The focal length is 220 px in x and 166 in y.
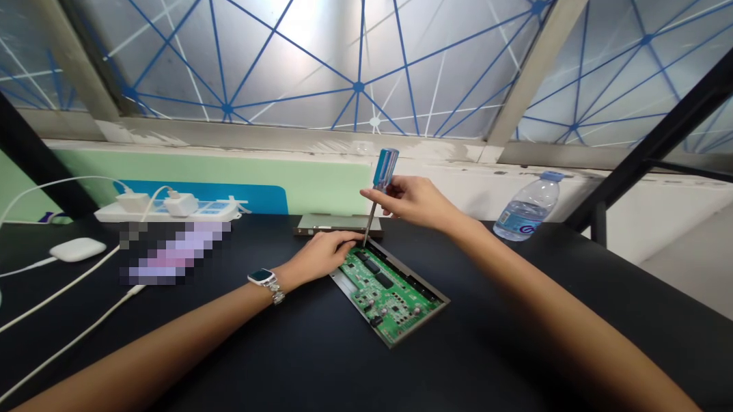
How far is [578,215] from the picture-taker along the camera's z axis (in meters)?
0.570

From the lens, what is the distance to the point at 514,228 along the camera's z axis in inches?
18.04

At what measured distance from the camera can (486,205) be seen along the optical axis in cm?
56.2

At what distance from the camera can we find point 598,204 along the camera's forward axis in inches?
21.06

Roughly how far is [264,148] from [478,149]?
0.504 m

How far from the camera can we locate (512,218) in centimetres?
45.5

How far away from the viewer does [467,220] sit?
0.822 ft

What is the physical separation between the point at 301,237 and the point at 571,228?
0.677 metres

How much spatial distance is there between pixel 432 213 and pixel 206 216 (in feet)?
1.411

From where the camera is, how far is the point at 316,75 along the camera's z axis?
0.388 metres

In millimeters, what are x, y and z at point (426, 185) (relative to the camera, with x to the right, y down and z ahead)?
(75, -35, 269)

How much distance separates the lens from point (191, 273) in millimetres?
367

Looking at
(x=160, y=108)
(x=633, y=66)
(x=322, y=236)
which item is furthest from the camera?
(x=633, y=66)

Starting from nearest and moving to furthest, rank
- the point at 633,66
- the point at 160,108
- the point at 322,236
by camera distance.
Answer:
the point at 322,236 → the point at 160,108 → the point at 633,66

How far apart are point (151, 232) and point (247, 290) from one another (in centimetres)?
33.4

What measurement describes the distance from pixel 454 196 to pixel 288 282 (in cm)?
42.8

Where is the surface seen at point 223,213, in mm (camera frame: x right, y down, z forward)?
(-294, 18, 437)

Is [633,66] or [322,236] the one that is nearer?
[322,236]

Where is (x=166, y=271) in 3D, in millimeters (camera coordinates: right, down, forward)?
(-248, 107, 267)

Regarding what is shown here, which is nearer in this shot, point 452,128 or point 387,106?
point 387,106

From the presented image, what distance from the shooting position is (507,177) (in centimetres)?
49.5

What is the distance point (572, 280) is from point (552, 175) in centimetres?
36.5
